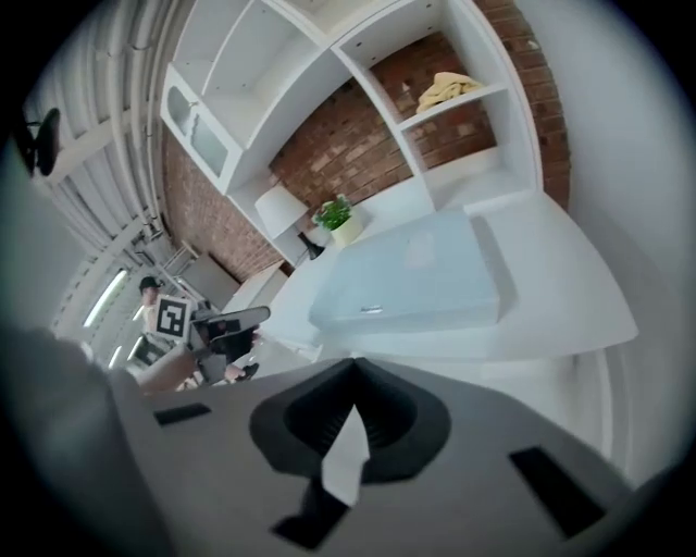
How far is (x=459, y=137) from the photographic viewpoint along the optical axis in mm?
420

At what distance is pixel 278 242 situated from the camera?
769mm

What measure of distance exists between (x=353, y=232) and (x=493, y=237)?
477mm

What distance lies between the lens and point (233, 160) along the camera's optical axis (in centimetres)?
43.9

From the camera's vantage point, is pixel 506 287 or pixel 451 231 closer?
pixel 506 287

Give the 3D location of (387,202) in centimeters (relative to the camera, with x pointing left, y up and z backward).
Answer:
(-14.2, 30.7, -64.6)

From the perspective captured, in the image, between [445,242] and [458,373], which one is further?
[445,242]

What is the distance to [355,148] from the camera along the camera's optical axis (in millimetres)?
588

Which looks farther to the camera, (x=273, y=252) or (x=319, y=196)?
(x=273, y=252)

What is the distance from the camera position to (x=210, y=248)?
1.847 metres

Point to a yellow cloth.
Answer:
[446,88]

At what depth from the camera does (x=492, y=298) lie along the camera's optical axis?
0.153m

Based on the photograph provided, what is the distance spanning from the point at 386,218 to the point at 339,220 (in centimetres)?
18.2

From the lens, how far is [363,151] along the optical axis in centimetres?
58.9

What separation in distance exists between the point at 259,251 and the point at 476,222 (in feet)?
5.397

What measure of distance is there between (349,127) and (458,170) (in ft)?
1.472

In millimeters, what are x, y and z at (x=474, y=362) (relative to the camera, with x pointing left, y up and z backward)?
(-155, -112, -168)

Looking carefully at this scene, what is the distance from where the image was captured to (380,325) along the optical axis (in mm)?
256
